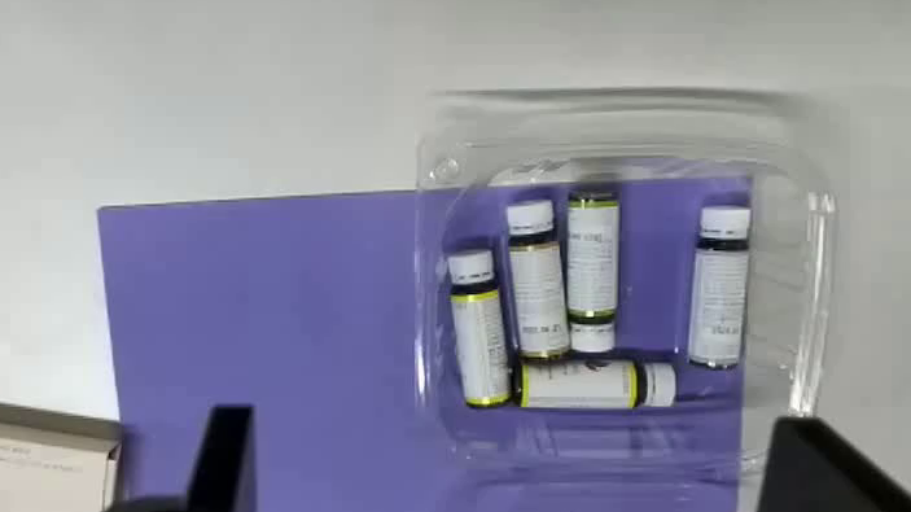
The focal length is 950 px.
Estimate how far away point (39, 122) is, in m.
0.478
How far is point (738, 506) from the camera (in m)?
0.510
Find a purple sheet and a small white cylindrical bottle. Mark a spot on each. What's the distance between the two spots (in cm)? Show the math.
Purple sheet: at (259, 287), depth ~ 49.2 cm
Small white cylindrical bottle: at (478, 319), depth ~ 46.9 cm
Gap across the image ~ 11.1 cm
Depth gap = 49.2 - 46.9 = 2.3 cm
Total distance = sqrt(gap across the image**2 + depth gap**2) = sqrt(11.1**2 + 2.3**2) = 11.3 cm
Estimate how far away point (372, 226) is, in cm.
48.2
